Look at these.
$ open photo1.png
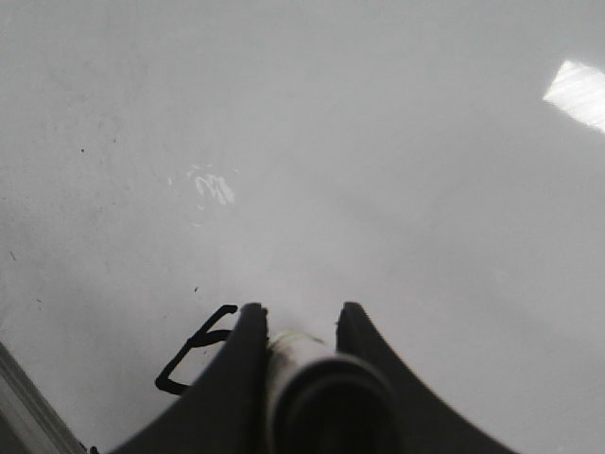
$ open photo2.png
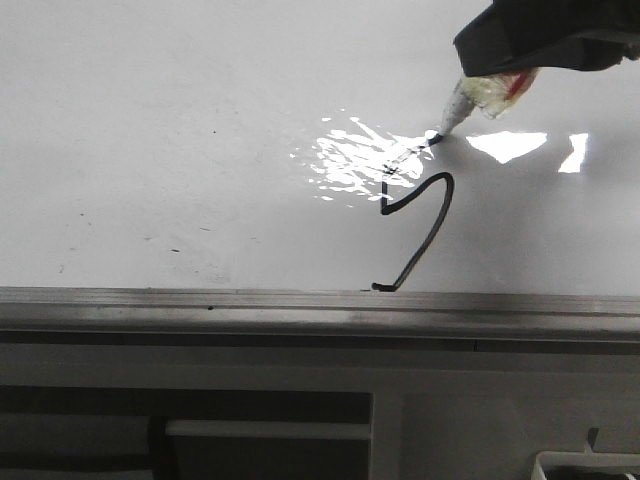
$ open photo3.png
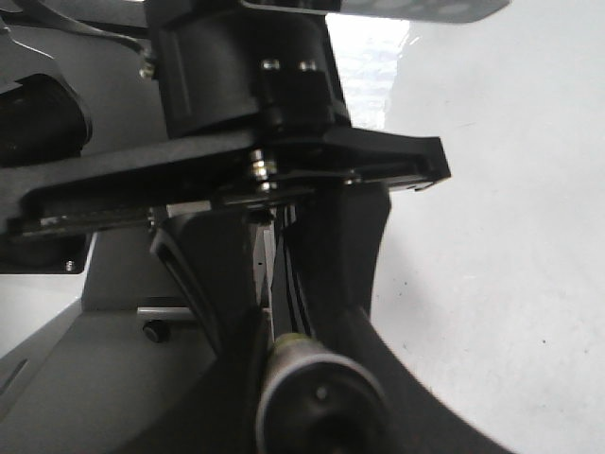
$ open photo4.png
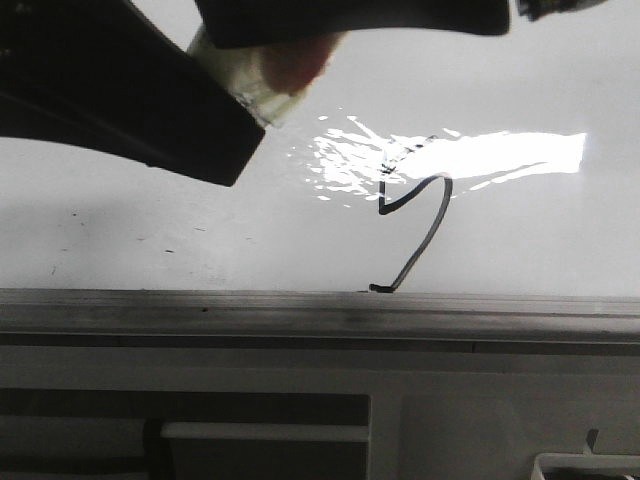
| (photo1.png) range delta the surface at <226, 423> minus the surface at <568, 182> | -8.6 centimetres. |
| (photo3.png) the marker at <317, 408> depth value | 7.3 centimetres. |
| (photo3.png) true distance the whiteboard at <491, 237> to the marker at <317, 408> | 24.1 centimetres. |
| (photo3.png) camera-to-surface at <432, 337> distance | 27.3 centimetres. |
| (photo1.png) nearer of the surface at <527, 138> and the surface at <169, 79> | The surface at <527, 138>. |
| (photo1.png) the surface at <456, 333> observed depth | 15.9 centimetres. |
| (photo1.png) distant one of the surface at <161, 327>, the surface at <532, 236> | The surface at <161, 327>. |
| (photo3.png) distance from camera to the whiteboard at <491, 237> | 28.6 centimetres. |
